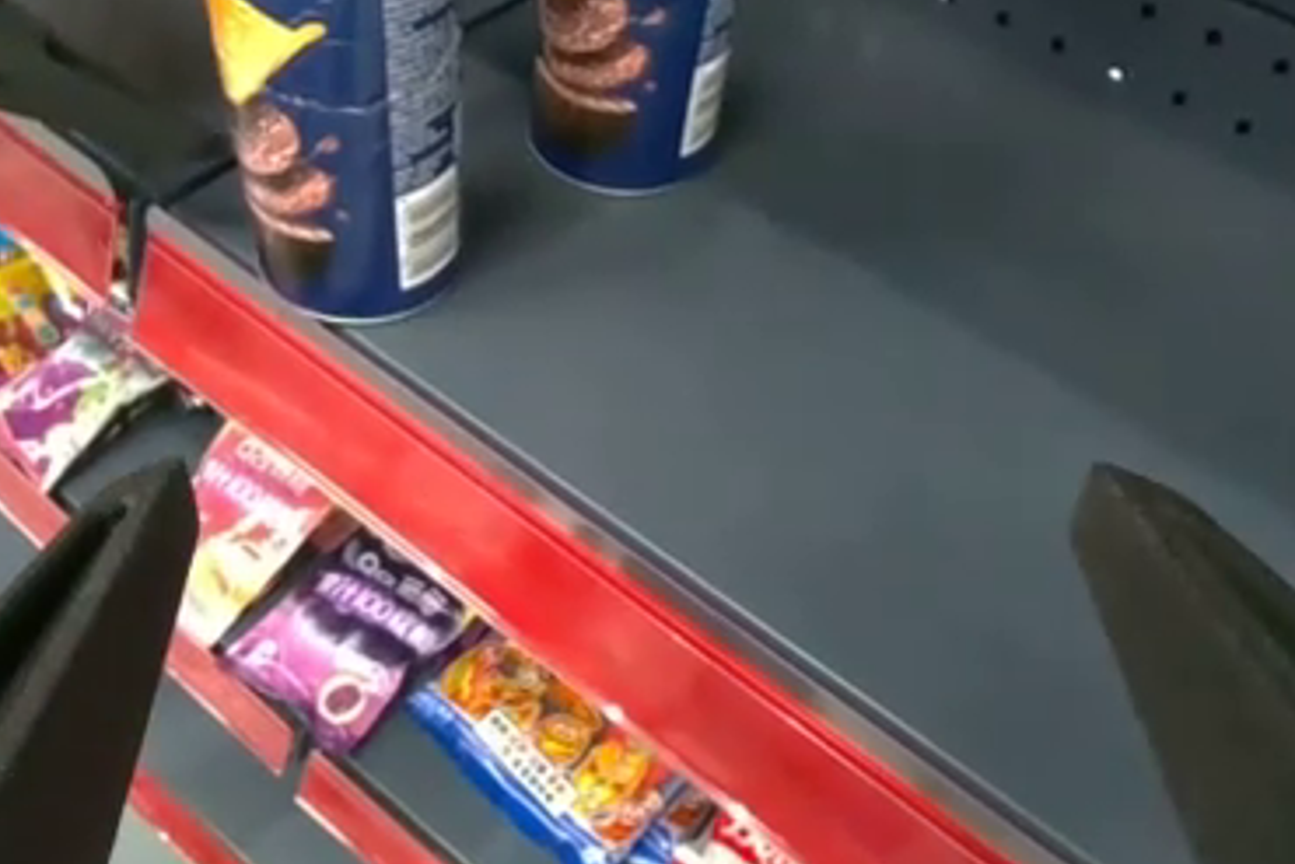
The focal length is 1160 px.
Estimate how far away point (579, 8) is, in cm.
34.1
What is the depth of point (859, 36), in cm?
45.5
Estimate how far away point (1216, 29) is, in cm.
40.2
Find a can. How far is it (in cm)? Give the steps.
Position in the image: (673, 43)
Opposite edges: (541, 44), (730, 53)
Apparent span = √((730 − 541)² + (53 − 44)²) = 189 px
True span ≈ 5.9 cm
Distance from the camera = focal length × true span ÷ apparent span = 1160 × 5.9 ÷ 189 = 36.2 cm
